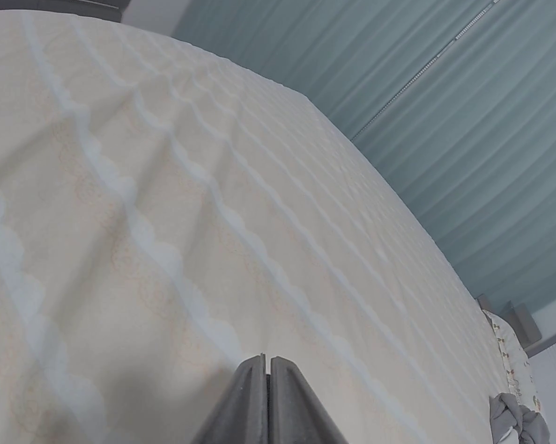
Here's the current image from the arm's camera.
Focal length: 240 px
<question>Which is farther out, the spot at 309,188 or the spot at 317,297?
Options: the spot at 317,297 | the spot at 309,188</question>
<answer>the spot at 309,188</answer>
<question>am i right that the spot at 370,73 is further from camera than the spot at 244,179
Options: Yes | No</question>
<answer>Yes</answer>
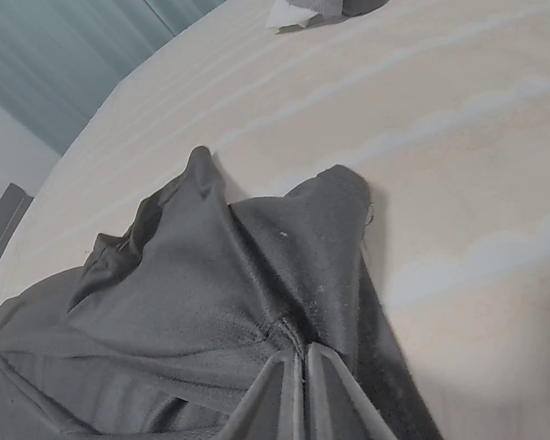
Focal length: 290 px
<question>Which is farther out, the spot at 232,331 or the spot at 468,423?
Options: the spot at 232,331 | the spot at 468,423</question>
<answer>the spot at 232,331</answer>
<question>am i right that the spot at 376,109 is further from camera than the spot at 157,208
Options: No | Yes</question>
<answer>No</answer>
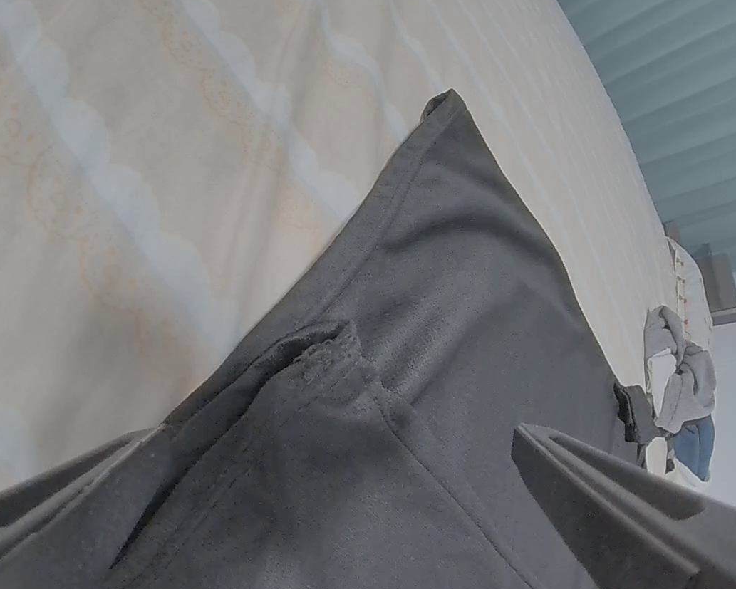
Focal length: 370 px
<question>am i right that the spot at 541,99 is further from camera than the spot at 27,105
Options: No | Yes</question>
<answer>Yes</answer>
